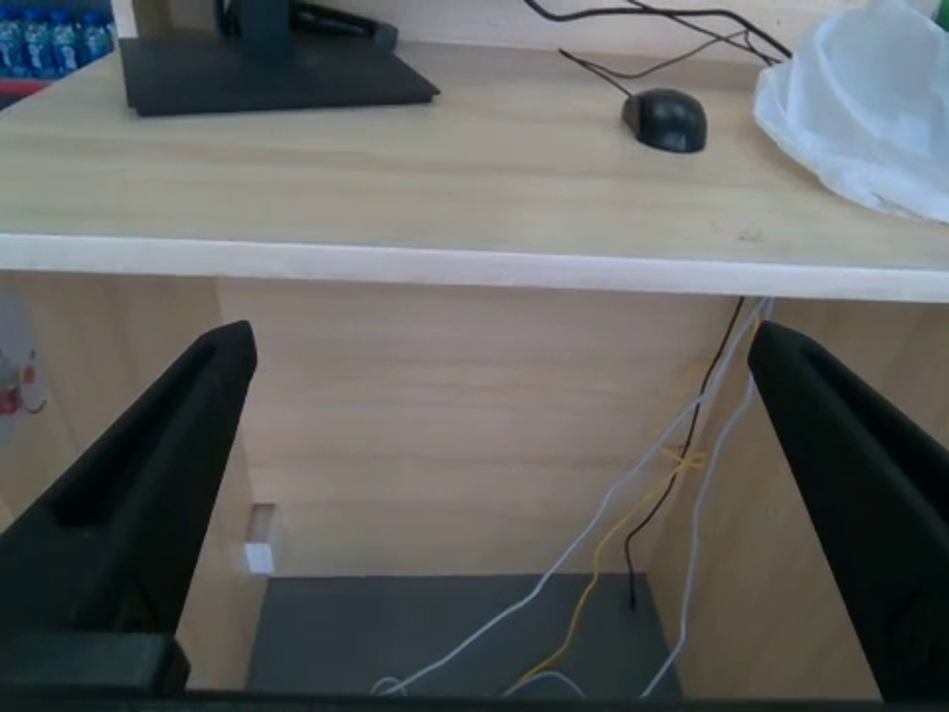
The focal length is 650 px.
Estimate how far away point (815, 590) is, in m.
0.788
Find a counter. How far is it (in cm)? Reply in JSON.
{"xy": [422, 178], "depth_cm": 38.0}
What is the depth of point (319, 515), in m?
1.148
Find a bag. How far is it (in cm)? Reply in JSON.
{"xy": [936, 109], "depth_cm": 36.3}
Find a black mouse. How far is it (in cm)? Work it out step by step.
Pixel: (665, 119)
Endpoints: (623, 121), (706, 121)
Size in the image = 706 − 623 = 83 px
Physical size ≈ 6.0 cm
Depth = focal length × physical size / size in the image = 650 × 6.0 / 83 = 47.0 cm
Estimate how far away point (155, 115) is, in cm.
43.8
